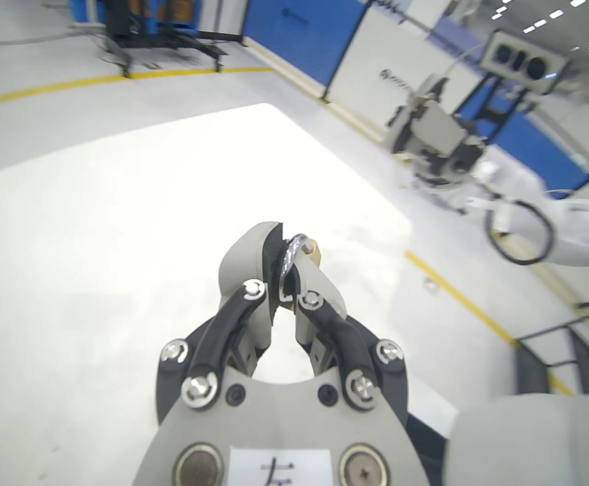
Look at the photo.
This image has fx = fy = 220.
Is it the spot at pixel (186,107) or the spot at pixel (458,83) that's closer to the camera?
The spot at pixel (186,107).
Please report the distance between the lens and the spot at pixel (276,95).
8.6 feet.
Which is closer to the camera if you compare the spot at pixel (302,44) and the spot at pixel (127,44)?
The spot at pixel (127,44).
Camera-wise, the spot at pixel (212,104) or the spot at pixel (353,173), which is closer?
The spot at pixel (353,173).
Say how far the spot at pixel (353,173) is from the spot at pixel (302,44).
11.0 feet.
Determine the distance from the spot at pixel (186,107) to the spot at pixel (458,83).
9.4 feet.
